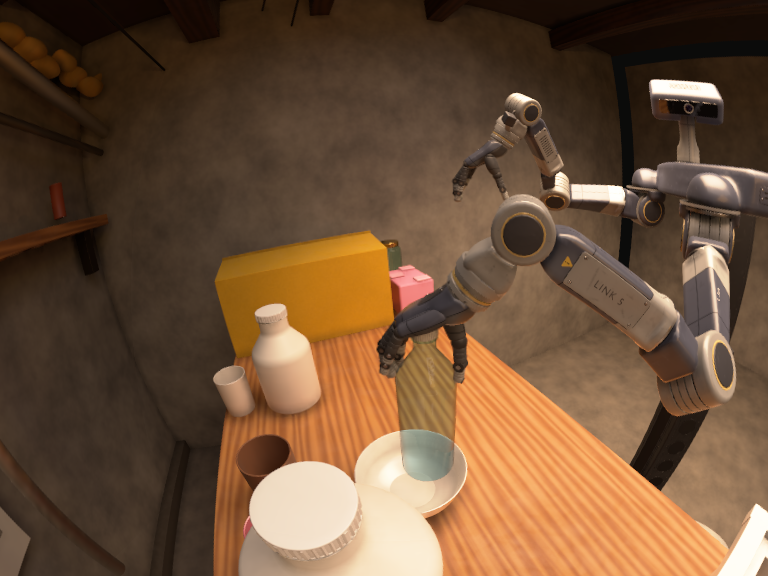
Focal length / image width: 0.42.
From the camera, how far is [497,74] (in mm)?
1579

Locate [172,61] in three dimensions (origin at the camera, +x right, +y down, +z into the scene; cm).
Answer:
(-103.2, -110.5, 105.4)

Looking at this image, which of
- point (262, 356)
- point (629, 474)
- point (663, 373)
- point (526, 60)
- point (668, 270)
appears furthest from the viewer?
point (668, 270)

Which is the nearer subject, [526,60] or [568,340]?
[526,60]

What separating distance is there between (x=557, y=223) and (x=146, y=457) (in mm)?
2964

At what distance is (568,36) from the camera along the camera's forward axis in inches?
56.63

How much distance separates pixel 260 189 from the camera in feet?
4.63

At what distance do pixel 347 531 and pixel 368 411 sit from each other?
1.976 ft

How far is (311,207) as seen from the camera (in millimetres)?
1517

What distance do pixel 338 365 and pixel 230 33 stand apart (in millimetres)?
1611

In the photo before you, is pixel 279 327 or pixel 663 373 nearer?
pixel 663 373

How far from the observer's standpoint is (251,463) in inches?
19.36

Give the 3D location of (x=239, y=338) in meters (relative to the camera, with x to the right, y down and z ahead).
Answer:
(-0.488, 0.171, 1.005)

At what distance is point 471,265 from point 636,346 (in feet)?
9.39

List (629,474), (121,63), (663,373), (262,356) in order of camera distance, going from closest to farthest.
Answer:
(663,373) < (629,474) < (262,356) < (121,63)

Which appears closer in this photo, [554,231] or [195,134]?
[554,231]

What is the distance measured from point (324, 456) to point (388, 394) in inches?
9.65

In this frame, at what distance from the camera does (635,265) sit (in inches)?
103.14

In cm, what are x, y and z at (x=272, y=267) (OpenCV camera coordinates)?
(-35.7, -6.6, 98.8)

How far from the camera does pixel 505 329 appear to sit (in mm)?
2157

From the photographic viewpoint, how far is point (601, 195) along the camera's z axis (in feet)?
2.42

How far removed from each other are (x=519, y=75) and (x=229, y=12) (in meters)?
1.73

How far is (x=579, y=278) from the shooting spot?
277 millimetres
